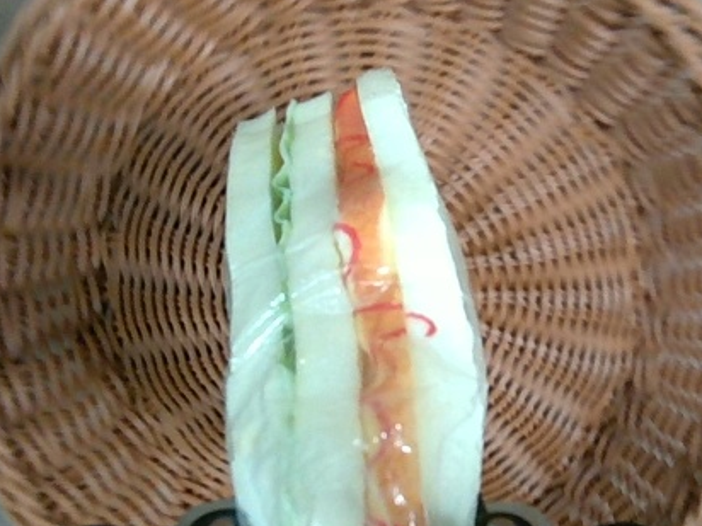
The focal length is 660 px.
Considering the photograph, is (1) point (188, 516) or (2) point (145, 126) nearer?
(1) point (188, 516)

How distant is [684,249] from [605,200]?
0.111 feet

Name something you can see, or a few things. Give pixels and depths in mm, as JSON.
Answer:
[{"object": "basket", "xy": [621, 181], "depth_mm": 243}]

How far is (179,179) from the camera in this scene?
26.4cm

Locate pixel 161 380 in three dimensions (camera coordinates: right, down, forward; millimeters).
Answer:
(-77, 48, 279)

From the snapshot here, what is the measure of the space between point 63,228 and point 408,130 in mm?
165

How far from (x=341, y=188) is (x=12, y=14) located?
8.16 inches

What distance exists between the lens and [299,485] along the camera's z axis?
4.58 inches

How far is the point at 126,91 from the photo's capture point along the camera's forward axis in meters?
0.251

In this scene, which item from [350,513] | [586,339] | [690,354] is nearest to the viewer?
[350,513]

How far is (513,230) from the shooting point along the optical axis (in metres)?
0.247

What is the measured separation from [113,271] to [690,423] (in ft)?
0.749

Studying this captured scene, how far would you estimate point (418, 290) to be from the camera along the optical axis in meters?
0.130

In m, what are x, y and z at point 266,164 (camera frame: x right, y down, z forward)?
(-0.019, -0.023, 0.157)

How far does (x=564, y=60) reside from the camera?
23.3 centimetres

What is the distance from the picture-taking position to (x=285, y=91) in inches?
9.96

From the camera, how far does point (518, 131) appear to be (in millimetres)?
243

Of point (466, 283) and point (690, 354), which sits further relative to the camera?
point (690, 354)
